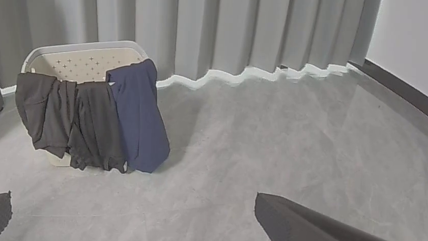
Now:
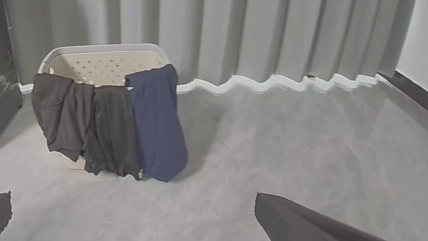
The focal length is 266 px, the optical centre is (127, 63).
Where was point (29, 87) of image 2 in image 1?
[11, 89]
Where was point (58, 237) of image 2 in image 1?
[49, 233]
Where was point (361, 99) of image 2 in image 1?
[332, 86]
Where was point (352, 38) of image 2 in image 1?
[321, 29]
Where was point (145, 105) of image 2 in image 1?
[127, 99]
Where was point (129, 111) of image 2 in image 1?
[111, 106]
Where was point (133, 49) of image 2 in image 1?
[112, 47]
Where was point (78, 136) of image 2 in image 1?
[63, 132]
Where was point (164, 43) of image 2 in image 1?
[141, 40]
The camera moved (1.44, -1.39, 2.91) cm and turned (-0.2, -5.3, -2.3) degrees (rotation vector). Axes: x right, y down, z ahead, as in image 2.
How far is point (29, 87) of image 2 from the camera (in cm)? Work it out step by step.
In image 1: (11, 89)
Lens distortion: too large to triangulate
Depth ≈ 134.0 cm
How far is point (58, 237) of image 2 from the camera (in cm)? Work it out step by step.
In image 1: (49, 233)
Lens distortion: too large to triangulate
Depth ≈ 62.6 cm
